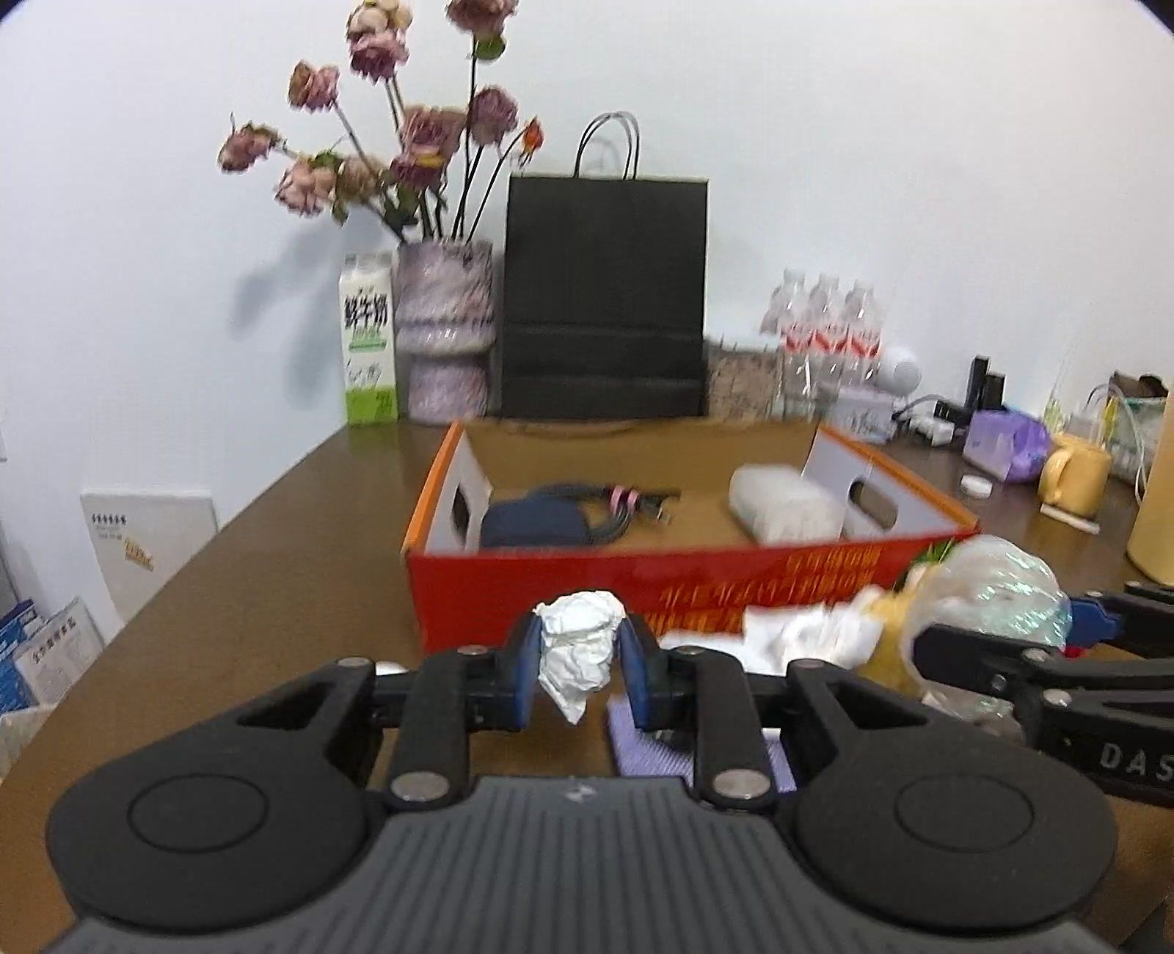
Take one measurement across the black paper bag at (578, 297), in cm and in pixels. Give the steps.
Real size ≈ 25.4 cm
Edges: (502, 297), (704, 297)
Apparent size = 704 - 502 = 202 px
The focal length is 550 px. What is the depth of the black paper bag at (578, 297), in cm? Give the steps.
Distance = focal length * real size / apparent size = 550 * 25.4 / 202 = 69.2 cm
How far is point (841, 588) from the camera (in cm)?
27.0
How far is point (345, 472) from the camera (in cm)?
53.6
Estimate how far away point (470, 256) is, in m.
0.629
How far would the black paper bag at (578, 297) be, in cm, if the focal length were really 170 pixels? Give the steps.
Distance = focal length * real size / apparent size = 170 * 25.4 / 202 = 21.4 cm
